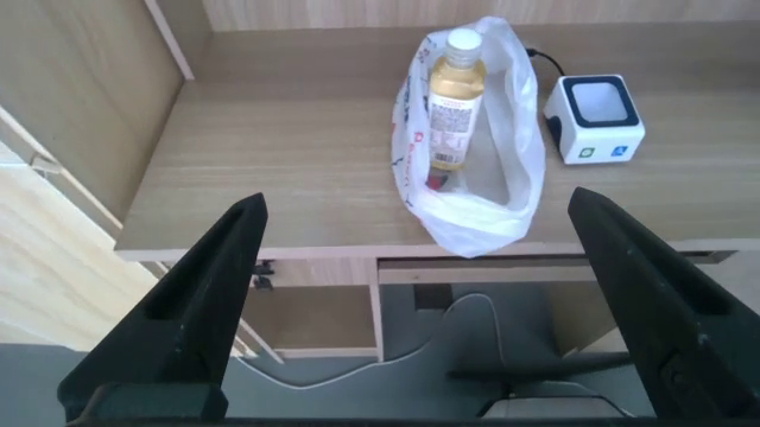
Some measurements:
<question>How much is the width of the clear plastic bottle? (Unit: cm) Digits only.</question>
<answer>5.8</answer>
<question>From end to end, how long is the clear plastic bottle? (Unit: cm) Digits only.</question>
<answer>19.3</answer>
